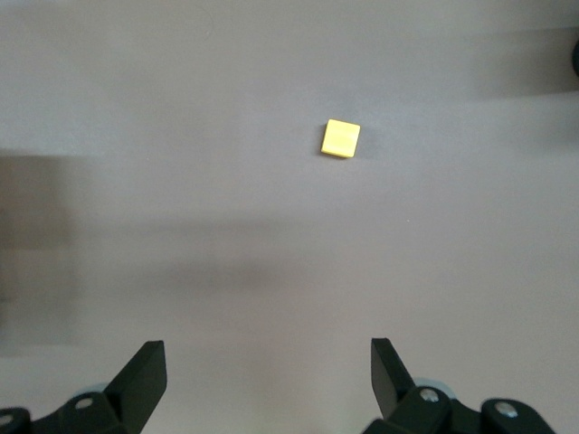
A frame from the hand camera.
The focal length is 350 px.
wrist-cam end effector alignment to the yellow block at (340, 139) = right: 0.089 m, up: 0.136 m
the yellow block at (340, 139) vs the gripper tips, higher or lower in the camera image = higher
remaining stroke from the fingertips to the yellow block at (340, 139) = 0.391 m
